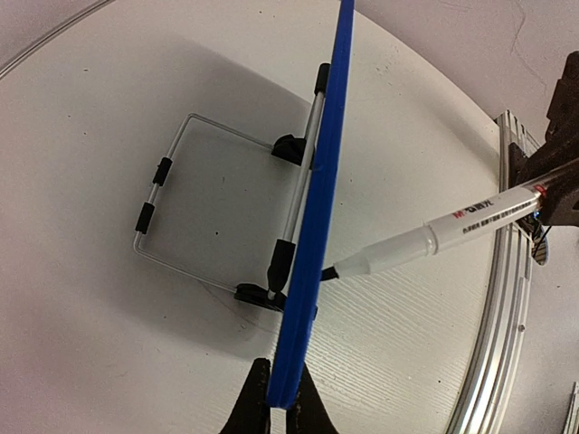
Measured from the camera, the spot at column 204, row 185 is 29 cm away.
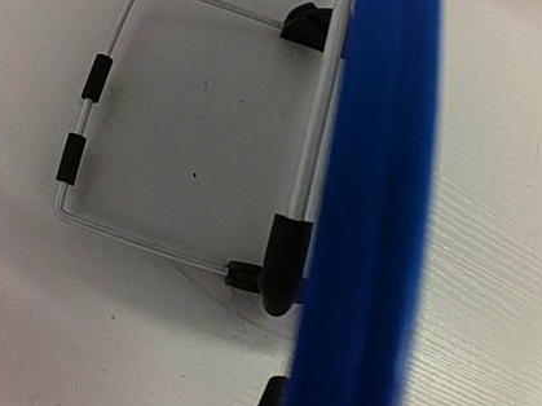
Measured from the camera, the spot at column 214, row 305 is 23 cm away.
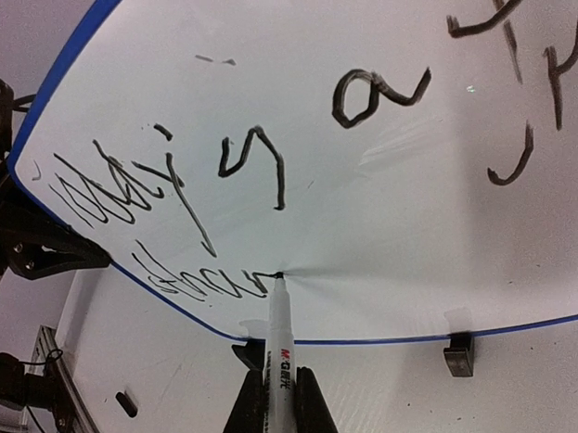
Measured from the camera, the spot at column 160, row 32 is 7 cm away.
